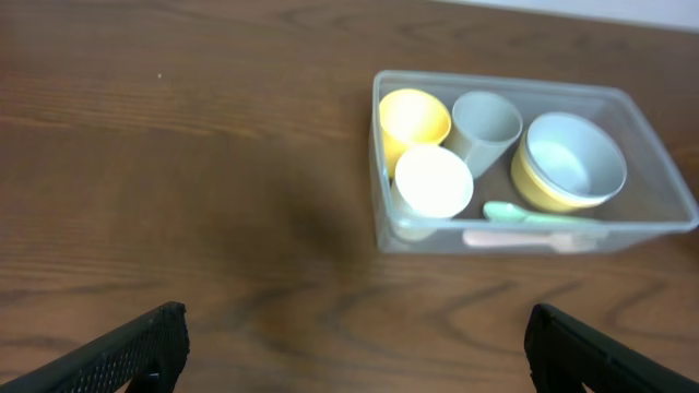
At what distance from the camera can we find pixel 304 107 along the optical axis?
0.480 m

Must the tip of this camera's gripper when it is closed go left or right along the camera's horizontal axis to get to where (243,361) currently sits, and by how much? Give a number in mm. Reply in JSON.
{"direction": "left", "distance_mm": 98}

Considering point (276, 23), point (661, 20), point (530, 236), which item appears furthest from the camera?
point (661, 20)

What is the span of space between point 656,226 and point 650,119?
0.361 meters

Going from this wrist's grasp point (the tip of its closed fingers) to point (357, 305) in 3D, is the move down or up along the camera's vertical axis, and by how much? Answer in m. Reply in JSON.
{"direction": "down", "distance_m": 0.071}

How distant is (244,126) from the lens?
44.9 centimetres

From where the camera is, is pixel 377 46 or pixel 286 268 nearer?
pixel 286 268

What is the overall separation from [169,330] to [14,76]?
1.781ft

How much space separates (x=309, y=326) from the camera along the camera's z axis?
1.120 feet

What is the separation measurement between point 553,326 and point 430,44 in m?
0.591

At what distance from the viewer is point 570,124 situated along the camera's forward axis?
437 mm

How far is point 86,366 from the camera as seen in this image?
62 mm

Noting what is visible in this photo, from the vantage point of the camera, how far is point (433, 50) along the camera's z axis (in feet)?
1.914

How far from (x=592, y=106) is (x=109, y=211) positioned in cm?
56.8

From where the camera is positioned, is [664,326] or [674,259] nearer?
[664,326]

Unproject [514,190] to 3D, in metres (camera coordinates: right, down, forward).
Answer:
(0.210, -0.013, 0.459)

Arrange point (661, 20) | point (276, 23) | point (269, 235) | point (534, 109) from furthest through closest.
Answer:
point (661, 20) → point (276, 23) → point (534, 109) → point (269, 235)

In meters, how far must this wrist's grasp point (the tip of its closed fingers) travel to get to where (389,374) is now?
0.271

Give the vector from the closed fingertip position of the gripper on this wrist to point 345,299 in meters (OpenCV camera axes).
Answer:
(-0.006, 0.066, 0.265)

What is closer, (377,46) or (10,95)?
(10,95)

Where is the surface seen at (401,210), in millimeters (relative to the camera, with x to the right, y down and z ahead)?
(44, 9, 326)

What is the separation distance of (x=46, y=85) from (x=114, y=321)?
1.059 ft

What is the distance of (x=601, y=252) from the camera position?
0.432m

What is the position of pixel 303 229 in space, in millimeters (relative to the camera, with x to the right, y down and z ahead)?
(-54, 32, 391)

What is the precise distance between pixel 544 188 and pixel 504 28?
0.400 meters

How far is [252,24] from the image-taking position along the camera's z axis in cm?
54.9

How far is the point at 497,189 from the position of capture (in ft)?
1.499
